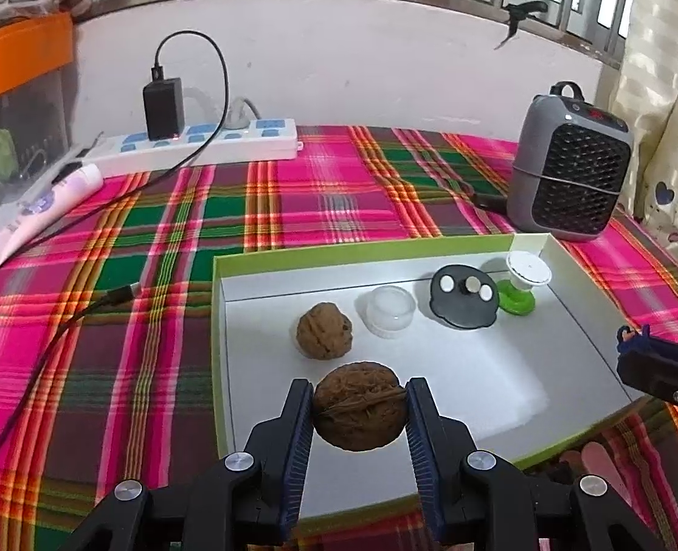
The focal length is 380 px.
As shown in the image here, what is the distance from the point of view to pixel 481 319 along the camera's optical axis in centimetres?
21.3

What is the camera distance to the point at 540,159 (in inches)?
10.49

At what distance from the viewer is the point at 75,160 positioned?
362 millimetres

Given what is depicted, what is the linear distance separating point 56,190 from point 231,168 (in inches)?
7.35

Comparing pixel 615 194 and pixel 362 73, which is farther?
pixel 362 73

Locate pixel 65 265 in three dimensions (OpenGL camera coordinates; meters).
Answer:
(-0.217, 0.011, -0.240)

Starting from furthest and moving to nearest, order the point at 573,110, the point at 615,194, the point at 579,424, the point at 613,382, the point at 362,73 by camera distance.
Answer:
the point at 362,73, the point at 615,194, the point at 573,110, the point at 613,382, the point at 579,424

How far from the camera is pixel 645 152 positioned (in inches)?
21.06

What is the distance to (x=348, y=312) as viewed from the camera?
0.223m

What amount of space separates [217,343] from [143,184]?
0.862 feet

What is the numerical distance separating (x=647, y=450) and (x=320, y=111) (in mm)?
556

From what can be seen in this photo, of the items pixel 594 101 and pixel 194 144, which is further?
pixel 594 101

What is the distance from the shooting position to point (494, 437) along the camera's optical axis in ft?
0.540

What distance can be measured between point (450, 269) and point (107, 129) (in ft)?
1.786

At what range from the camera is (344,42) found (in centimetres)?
46.3

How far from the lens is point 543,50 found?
18.96 inches

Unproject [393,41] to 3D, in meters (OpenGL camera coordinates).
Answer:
(0.074, 0.345, -0.468)

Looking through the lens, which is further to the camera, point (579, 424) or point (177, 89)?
point (177, 89)

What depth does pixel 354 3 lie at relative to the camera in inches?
16.74

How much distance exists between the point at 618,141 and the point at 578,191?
0.062 meters

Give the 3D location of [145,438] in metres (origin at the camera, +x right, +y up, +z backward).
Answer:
(-0.096, -0.077, -0.152)

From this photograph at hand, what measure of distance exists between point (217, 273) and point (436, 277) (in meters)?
0.129

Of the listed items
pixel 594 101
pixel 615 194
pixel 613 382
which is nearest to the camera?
pixel 613 382
